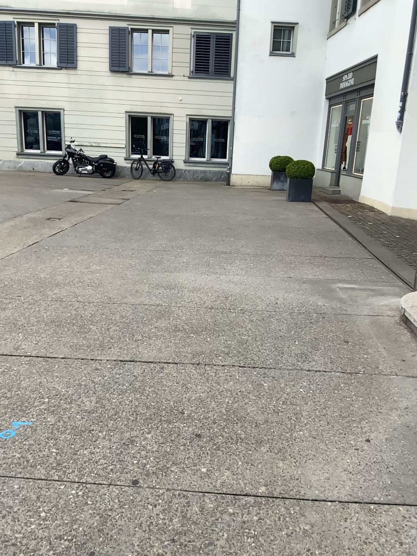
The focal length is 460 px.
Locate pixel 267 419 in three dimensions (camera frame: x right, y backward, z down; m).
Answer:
(0.31, -2.44, 0.77)

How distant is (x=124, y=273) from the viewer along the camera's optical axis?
4.88 meters

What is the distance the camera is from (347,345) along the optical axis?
11.1 feet

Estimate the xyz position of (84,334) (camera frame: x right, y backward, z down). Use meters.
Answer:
(-0.91, -3.43, 0.46)

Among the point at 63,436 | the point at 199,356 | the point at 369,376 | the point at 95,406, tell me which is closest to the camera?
the point at 63,436

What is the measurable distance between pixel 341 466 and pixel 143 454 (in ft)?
2.96

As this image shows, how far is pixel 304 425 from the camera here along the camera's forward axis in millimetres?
2387

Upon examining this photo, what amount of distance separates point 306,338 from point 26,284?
107 inches

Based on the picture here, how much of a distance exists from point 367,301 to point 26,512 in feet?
11.1

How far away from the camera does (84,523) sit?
175 centimetres

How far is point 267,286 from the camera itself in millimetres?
4645

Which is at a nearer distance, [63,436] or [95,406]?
[63,436]

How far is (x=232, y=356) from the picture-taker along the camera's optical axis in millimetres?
3176

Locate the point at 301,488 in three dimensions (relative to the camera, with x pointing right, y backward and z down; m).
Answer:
(0.40, -1.95, 0.91)

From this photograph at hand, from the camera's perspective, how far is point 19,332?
3.45 m

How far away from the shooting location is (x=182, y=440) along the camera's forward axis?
225cm

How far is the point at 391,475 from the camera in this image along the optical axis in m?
2.05

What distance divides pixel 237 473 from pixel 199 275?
9.87 feet

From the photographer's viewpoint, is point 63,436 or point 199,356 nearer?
point 63,436

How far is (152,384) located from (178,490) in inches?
35.4

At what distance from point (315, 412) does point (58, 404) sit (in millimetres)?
1389

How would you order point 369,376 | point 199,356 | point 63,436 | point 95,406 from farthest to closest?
point 199,356 > point 369,376 > point 95,406 > point 63,436

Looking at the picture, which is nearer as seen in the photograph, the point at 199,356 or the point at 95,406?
the point at 95,406
